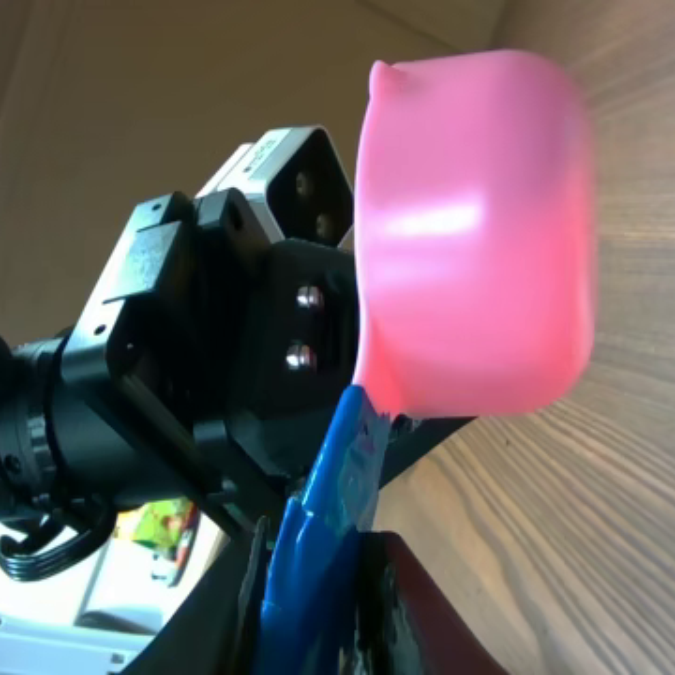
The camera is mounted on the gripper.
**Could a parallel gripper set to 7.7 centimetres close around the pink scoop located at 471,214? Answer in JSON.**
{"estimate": true}

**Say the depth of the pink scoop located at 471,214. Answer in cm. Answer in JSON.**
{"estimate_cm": 9.6}

